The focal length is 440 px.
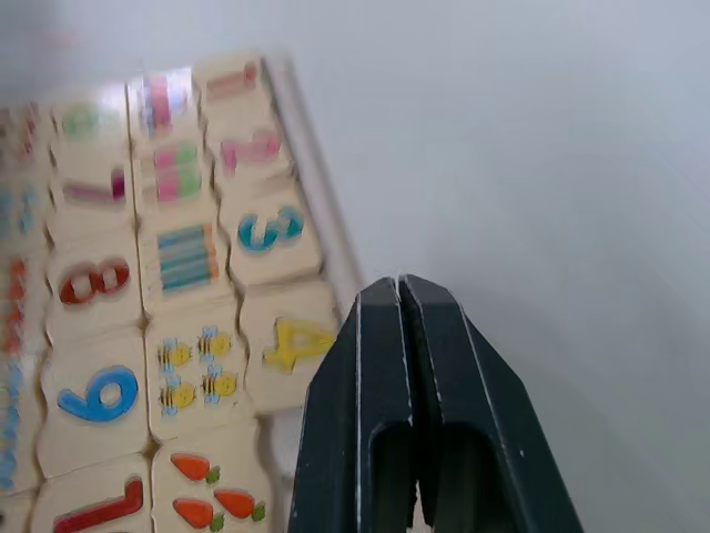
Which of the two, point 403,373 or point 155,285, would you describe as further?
point 155,285

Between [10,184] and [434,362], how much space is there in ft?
0.55

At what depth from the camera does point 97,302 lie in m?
0.13

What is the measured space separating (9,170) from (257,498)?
14.7 centimetres

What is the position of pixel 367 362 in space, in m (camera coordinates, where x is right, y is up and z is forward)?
(0.002, -0.015, 0.065)

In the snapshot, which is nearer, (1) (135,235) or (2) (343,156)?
(1) (135,235)

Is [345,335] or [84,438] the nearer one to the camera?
[345,335]

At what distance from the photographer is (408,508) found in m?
0.06

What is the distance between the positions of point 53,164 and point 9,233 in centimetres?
3.0

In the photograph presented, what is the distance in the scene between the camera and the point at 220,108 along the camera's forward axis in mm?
167

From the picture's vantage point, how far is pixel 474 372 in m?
0.06

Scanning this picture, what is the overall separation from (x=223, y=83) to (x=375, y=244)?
0.314 ft

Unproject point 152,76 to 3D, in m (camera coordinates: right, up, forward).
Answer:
(-0.086, 0.078, 0.180)

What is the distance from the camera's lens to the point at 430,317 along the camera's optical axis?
7.4cm

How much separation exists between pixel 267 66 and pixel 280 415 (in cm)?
14.2

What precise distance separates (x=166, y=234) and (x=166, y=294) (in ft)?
0.07

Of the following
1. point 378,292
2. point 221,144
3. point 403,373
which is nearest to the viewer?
point 403,373

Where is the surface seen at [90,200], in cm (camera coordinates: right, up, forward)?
(-9.2, 2.1, 14.7)

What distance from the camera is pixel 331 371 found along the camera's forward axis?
6.7 cm

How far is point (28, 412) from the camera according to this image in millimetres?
113

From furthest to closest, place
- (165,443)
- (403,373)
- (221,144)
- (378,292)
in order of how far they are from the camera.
(221,144), (165,443), (378,292), (403,373)

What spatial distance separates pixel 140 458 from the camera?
10.7cm

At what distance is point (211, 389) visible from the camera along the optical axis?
0.12m
